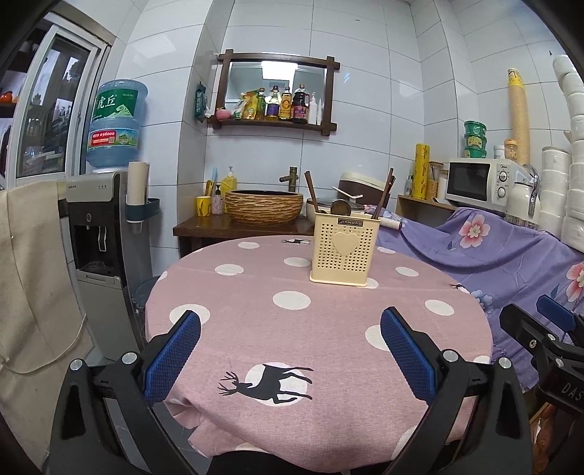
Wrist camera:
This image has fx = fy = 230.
Q1. The point at (303, 146) or the point at (345, 320), which one's closer?
A1. Comparing the point at (345, 320) and the point at (303, 146), the smaller distance from the camera belongs to the point at (345, 320).

Q2. The point at (209, 141) to the point at (177, 381), how far in inches?
A2. The straight-line distance between the point at (209, 141) and the point at (177, 381) is 52.4 inches.

Q3. How far away does the point at (133, 87) sit from the point where this was shot in inches?
A3. From the viewpoint of this photo, the point at (133, 87) is 22.2 inches away.

Q4. What's the depth to the point at (244, 165) in inches?
A4. The point at (244, 165) is at a depth of 49.9 inches.

Q5. Please tell me the depth of the point at (402, 95) as seen from the camera. (in inches)
A5. From where the picture was taken, the point at (402, 95) is about 46.8 inches away.

